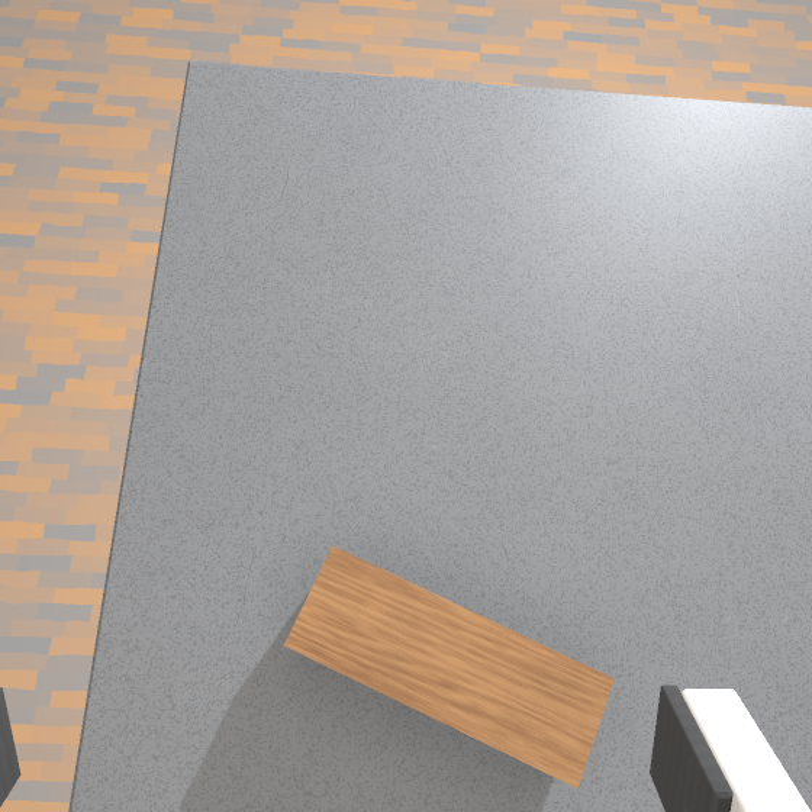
1. how far sideways is the spot at (525,152) from the tool tip
Give it in metres. Roughly is fine. Positive means left.
-0.08
2. For alignment with the block, is a rightward move of the end effector required?
yes
3. Which direction along the image's vertical axis must the gripper shift to point at the spot at (525,152)?
up
